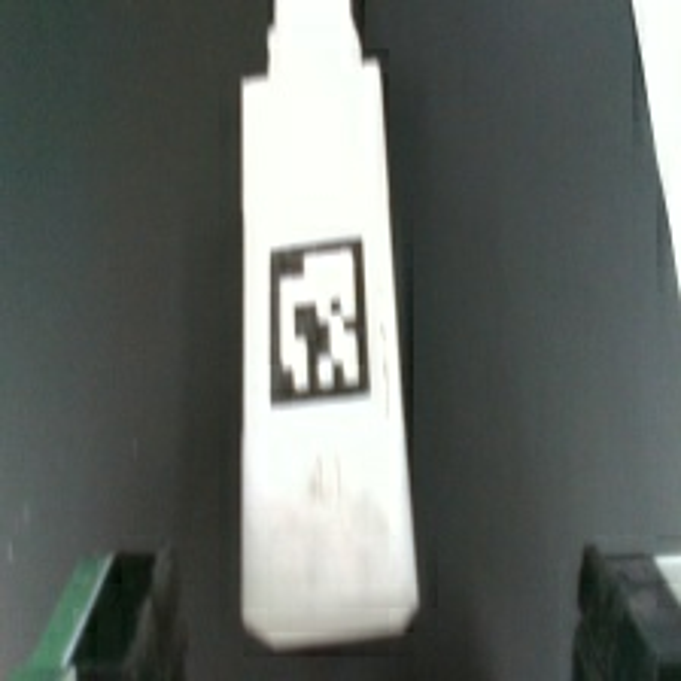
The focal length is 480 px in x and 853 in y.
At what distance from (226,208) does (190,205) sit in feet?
0.035

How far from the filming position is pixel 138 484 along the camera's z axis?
12.5 centimetres

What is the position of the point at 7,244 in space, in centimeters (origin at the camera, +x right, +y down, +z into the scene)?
(-9.8, -1.5, 14.0)

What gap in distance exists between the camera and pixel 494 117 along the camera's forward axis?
14.2 centimetres

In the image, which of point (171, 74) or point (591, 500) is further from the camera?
point (171, 74)

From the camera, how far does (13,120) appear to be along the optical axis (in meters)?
0.147

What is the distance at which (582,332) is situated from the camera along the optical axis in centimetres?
12.9

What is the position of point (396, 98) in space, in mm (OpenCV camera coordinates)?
(15, -40, 144)

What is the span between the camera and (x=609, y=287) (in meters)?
0.131

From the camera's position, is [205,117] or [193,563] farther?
[205,117]

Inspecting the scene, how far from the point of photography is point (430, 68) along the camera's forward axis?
146 millimetres

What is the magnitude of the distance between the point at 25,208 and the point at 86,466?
0.166 ft

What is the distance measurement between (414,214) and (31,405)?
109mm

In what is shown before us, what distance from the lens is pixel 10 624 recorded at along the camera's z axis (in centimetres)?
11.9

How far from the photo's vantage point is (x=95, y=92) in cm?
14.8

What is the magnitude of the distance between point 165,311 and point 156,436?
20 millimetres

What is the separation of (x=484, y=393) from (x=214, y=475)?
0.235 feet

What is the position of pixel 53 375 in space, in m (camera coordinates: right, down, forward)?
(-0.080, 0.006, 0.132)

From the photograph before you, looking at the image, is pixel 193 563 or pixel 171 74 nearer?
pixel 193 563

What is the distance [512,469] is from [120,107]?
0.419 feet

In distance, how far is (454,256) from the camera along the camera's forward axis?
5.27 inches
